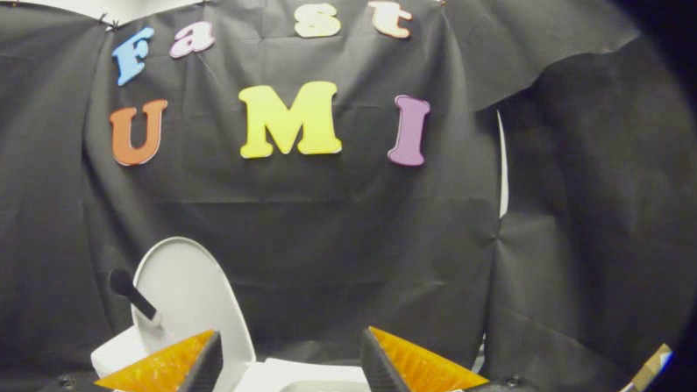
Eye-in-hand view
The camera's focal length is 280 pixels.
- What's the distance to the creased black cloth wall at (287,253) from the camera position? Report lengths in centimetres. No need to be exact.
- About 113 centimetres.
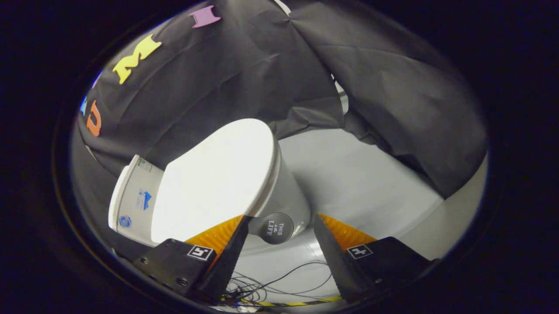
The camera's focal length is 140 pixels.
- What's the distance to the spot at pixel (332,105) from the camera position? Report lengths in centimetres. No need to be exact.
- About 71 centimetres.
